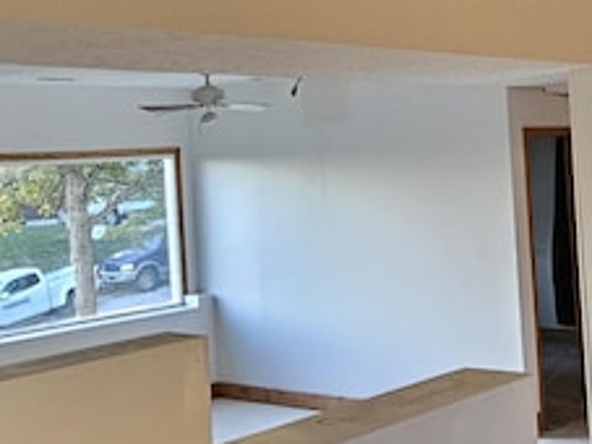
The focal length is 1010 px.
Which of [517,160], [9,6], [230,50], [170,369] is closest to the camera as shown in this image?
[9,6]

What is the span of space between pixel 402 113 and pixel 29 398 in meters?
3.56

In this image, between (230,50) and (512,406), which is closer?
(512,406)

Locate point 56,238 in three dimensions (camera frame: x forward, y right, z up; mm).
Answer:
(7978, -1834, -116)

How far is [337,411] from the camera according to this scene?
2.91 metres

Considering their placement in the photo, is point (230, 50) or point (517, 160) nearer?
point (230, 50)

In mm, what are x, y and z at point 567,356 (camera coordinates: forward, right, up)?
(8850, 2384, -1172)

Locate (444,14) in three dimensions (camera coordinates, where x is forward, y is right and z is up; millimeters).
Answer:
(4439, 669, 931)

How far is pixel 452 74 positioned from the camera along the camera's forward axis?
5506mm

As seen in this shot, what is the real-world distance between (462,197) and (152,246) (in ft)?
9.79

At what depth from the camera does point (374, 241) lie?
7.19 meters

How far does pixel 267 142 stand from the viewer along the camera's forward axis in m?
7.91

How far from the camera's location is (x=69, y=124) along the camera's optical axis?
786cm

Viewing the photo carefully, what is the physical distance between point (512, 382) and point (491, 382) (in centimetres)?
10

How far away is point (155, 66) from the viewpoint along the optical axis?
4.32 metres

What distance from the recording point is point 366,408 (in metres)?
2.93

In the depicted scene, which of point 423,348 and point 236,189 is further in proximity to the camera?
point 236,189

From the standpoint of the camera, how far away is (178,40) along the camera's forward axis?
3520 mm

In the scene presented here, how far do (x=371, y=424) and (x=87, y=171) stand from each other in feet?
18.9

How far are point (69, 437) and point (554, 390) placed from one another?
4.42 m

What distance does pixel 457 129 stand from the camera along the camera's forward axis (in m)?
6.57

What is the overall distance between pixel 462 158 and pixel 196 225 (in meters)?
2.81

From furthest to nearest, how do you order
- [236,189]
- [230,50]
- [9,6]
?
[236,189]
[230,50]
[9,6]
